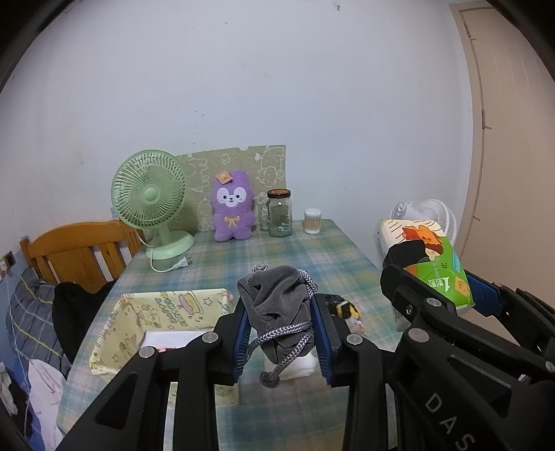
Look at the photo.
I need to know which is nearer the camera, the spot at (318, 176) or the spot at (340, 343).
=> spot at (340, 343)
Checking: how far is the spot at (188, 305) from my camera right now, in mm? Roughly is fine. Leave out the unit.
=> 308
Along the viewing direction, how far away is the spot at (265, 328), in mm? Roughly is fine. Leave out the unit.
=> 96
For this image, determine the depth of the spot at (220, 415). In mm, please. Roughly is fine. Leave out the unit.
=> 212
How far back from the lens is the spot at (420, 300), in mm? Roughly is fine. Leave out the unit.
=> 78
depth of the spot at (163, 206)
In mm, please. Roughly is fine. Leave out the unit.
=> 497
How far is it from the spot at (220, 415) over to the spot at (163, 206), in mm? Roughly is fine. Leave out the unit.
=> 491
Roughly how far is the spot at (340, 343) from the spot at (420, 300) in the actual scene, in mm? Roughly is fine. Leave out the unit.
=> 42
